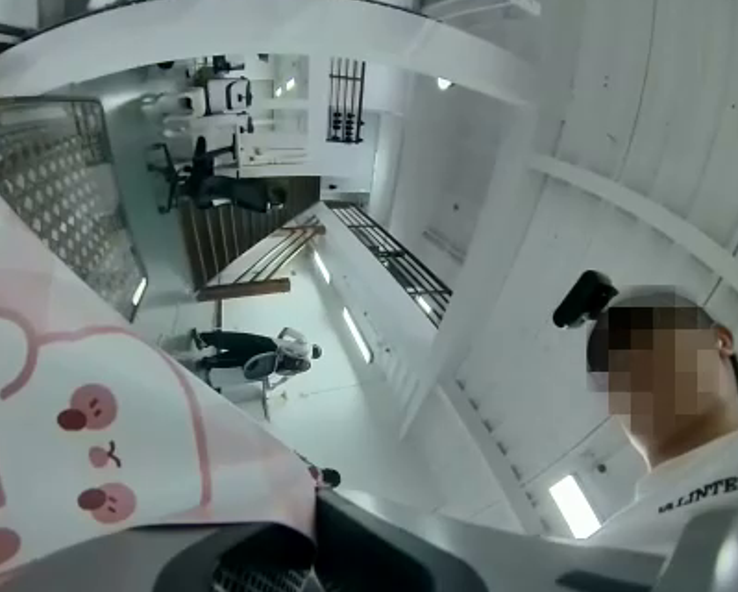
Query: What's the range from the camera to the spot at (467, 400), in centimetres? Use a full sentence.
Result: Seen from the camera, the spot at (467, 400) lies at a depth of 244.4 centimetres.
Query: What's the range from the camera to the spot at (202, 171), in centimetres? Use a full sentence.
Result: Seen from the camera, the spot at (202, 171) lies at a depth of 205.4 centimetres.
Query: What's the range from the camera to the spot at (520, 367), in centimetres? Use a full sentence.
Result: Seen from the camera, the spot at (520, 367) lies at a depth of 193.8 centimetres.
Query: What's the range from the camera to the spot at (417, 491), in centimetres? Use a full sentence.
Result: Seen from the camera, the spot at (417, 491) lies at a depth of 280.0 centimetres.
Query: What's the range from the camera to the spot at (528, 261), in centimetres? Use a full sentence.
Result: Seen from the camera, the spot at (528, 261) lies at a depth of 183.1 centimetres.
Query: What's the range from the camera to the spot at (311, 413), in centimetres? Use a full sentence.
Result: Seen from the camera, the spot at (311, 413) lies at a depth of 332.9 centimetres.
